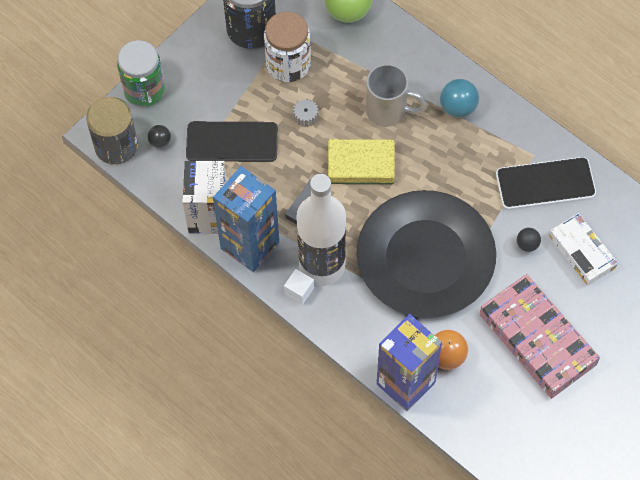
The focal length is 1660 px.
Operator: please estimate depth for the point at (430, 127)
Robot: 9.3 ft
Operator: Work out whether the sponge near (361, 161) or the point at (66, 114) is the more distant one.
Robot: the point at (66, 114)
Operator: Say the depth of the phone near (232, 141).
Robot: 9.2 ft
Operator: Checking: how far is the point at (401, 119) from my camera right now?
Robot: 9.3 ft
Operator: is the camera less than 4 ft away from the point at (210, 186)
Yes or no?
Robot: no
Operator: What is the depth value of the box near (583, 249)?
Robot: 8.8 ft
Operator: How far does the phone near (232, 141) sit from the box near (583, 249)?
Robot: 2.0 ft
